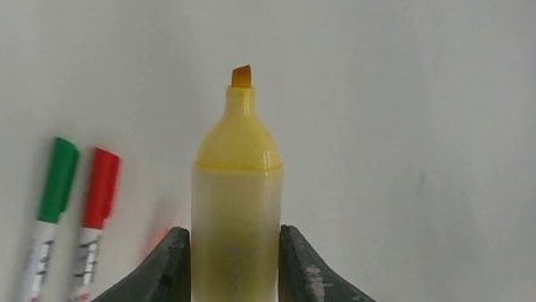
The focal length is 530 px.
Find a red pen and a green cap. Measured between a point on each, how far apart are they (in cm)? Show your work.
Red pen: pixel (107, 162), depth ≈ 27.1 cm
Green cap: pixel (64, 151), depth ≈ 26.2 cm
Offset across the image ≈ 2.0 cm
Depth offset = 27.1 − 26.2 = 0.9 cm
Straight-line distance = √(offset across the image² + depth offset²) = √(2.0² + 0.9²) = 2.2 cm
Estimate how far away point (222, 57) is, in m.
0.311
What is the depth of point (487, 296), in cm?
39.1
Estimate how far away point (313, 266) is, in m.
0.109
